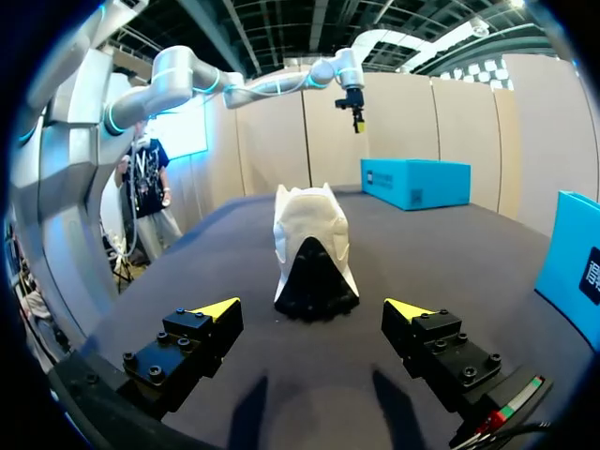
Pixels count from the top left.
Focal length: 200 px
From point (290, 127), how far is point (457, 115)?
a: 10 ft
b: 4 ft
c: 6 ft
c
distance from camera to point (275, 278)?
1 ft
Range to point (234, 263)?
1 ft
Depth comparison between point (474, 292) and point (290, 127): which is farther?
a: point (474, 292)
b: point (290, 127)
b
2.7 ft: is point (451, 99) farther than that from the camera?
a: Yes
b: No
a
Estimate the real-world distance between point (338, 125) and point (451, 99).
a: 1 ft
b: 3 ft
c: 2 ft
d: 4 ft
d
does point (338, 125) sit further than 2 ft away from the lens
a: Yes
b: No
a
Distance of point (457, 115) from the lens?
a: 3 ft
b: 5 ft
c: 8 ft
b
